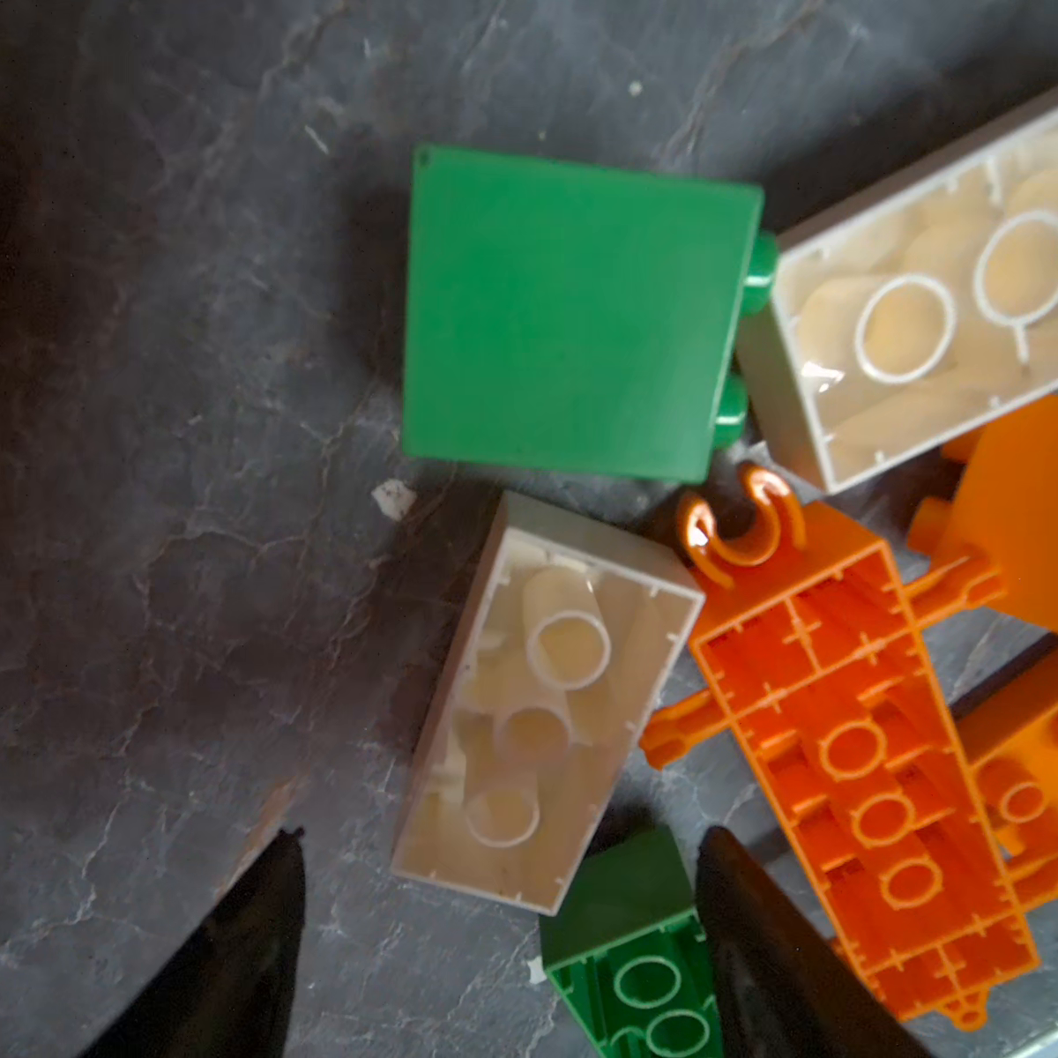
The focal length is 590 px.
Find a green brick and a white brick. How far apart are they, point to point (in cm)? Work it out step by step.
Green brick: at (633, 925), depth ≈ 11.2 cm
White brick: at (547, 695), depth ≈ 9.5 cm
Offset in the image plane ≈ 4.9 cm
Depth offset = 11.2 - 9.5 = 1.7 cm
Distance = √(offset in the image plane² + depth offset²) = √(4.9² + 1.7²) = 5.2 cm
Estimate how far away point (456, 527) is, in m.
0.11
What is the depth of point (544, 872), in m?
0.11
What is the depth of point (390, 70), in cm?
8.7
